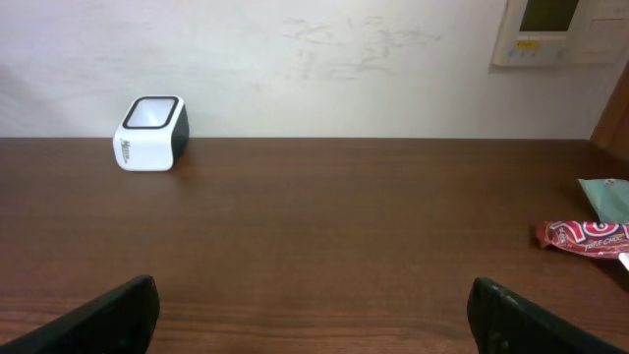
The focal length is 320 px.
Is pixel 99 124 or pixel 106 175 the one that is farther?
pixel 99 124

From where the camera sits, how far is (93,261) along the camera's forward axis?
13.24 inches

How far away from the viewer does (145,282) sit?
89 millimetres

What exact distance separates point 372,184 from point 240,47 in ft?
1.09

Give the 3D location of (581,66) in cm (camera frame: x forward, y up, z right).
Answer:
(58.4, 20.2, 49.9)

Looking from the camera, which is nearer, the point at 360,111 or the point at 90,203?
the point at 90,203

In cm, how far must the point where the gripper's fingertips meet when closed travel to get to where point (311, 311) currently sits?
20.9

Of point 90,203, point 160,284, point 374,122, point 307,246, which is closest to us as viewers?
point 160,284

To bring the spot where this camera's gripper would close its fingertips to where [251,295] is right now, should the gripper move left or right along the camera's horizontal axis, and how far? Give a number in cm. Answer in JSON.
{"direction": "left", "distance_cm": 5.7}

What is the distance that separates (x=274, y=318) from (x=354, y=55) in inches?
18.04

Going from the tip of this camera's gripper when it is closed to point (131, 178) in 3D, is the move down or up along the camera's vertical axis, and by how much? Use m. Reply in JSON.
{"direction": "up", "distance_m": 0.031}

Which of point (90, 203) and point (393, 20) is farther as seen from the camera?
point (393, 20)

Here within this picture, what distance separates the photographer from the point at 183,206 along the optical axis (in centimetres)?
42.7

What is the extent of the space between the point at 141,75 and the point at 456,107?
59.6 cm

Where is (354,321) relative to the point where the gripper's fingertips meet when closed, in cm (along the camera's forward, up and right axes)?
(18.3, -9.2, 3.7)

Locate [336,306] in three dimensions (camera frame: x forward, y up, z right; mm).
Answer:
(291, -119, 23)

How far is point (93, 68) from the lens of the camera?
569 millimetres

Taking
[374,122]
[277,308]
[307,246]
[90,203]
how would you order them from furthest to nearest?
[374,122] → [90,203] → [307,246] → [277,308]

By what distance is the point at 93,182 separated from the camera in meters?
0.48

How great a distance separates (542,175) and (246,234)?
47.9 centimetres

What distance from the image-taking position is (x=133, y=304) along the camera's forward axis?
8.3cm

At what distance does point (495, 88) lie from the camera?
600 mm

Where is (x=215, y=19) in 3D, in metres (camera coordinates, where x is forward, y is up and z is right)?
(0.535, 0.264, -0.162)

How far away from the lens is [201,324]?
0.27m

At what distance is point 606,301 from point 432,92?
413 mm

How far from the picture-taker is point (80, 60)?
1.844ft

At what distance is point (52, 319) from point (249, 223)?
0.20 meters
